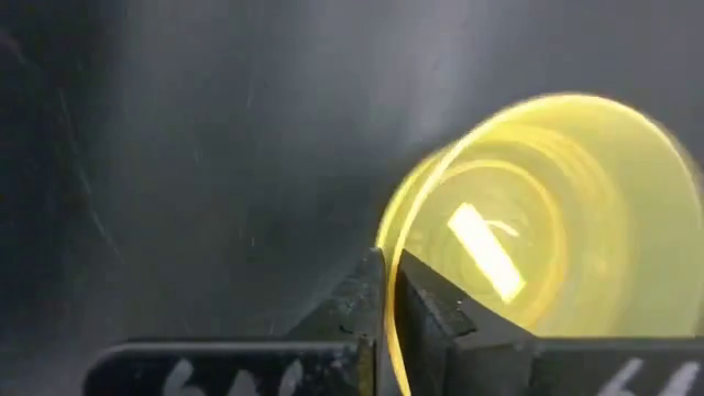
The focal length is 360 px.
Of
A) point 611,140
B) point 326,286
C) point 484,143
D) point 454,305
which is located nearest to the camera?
point 454,305

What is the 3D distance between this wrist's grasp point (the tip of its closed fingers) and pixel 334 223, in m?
0.055

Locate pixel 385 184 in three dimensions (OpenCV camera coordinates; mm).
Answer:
(14, -8, 159)

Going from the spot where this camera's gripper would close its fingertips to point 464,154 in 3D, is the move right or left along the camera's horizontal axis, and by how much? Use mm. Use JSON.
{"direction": "right", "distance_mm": 34}

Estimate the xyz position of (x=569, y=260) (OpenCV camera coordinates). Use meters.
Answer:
(0.090, 0.024, 0.149)

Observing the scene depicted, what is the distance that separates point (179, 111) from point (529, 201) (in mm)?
155

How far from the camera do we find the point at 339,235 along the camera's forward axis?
0.527ft

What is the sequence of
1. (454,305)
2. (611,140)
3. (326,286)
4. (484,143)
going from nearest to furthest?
(454,305), (611,140), (484,143), (326,286)

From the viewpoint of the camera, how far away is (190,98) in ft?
0.504

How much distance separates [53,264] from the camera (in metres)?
0.159

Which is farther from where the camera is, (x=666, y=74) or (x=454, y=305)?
(x=666, y=74)

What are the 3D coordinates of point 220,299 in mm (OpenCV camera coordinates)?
(-61, 45, 162)

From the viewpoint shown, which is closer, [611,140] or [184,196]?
[611,140]

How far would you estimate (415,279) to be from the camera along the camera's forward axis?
0.082 metres

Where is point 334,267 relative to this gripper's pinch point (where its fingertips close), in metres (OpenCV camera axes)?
(-0.019, 0.011, 0.052)

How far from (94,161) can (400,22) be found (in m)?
0.147

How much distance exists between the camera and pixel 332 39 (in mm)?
153

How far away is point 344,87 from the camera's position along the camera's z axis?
15.5cm

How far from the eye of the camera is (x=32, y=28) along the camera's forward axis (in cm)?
14.9

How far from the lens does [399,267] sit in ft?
0.295

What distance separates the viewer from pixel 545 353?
0.035m

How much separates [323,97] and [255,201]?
0.180 feet

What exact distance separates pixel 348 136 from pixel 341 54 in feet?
0.116

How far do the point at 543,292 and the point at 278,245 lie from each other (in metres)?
0.118

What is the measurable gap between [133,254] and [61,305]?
42 mm

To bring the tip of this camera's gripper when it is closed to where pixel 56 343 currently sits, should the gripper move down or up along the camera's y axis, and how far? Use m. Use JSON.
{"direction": "down", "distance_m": 0.046}
